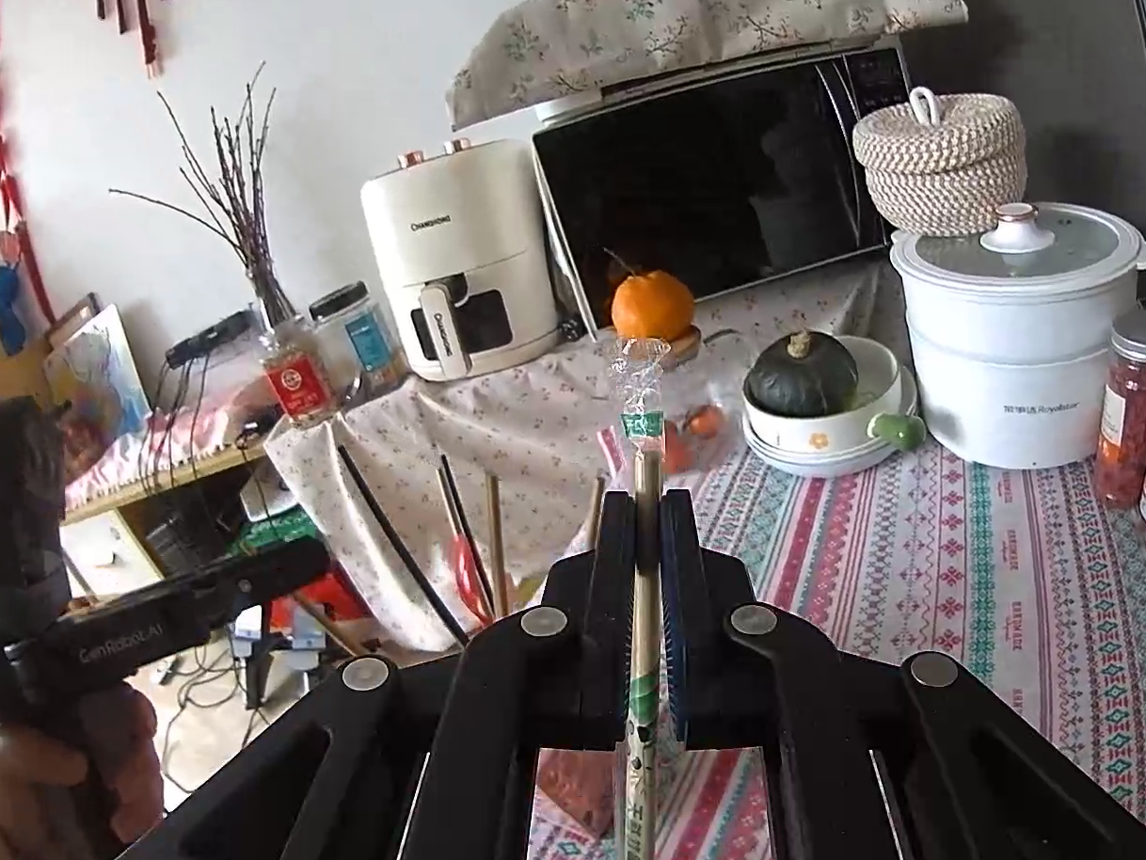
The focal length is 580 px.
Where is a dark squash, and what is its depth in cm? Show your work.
Location: (805, 374)
Opposite edges: (748, 374), (857, 374)
Span in the image = 857 - 748 = 109 px
Real span ≈ 10.1 cm
Depth = focal length * real span / span in the image = 580 * 10.1 / 109 = 53.7 cm
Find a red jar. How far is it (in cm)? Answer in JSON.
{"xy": [1145, 341], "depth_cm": 28.8}
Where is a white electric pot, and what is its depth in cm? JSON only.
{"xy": [1014, 307], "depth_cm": 35.2}
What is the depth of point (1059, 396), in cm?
36.4
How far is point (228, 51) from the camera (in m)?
0.748
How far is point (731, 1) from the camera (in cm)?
53.3
